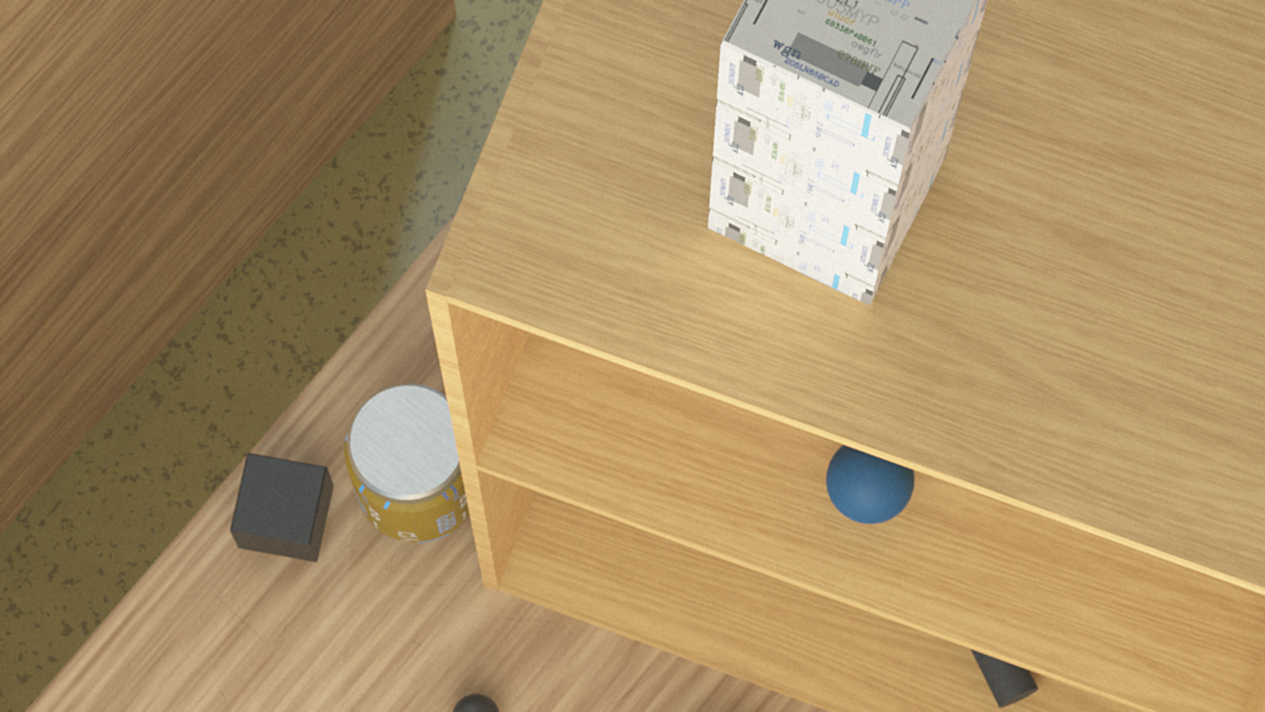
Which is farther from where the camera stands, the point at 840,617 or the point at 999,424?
the point at 840,617

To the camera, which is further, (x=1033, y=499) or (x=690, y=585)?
(x=690, y=585)

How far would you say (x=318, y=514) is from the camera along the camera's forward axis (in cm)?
188.4

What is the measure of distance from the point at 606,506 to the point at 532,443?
48 millimetres

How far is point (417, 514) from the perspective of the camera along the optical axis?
1.849 metres

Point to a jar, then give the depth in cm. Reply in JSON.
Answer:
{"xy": [407, 463], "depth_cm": 183.0}

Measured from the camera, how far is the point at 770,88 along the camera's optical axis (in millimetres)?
1197

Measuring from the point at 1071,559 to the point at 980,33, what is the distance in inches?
12.95

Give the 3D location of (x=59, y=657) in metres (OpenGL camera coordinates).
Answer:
(-0.480, -0.253, -2.801)

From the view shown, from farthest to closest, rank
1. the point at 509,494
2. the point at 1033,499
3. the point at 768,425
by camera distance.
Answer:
the point at 509,494 > the point at 768,425 > the point at 1033,499

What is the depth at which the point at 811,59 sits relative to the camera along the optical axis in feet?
3.861

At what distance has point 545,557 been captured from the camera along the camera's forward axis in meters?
1.908

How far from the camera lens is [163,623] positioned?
1.906 metres

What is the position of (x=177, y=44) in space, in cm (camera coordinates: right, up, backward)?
(-33.2, 22.7, -243.8)

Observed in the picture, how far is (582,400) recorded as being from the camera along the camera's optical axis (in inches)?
64.78

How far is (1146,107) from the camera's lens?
4.570ft

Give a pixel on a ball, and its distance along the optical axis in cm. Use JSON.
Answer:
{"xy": [867, 485], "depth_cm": 159.1}

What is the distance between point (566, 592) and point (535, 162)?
0.559 metres

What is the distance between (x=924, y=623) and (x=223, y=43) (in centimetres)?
107.2
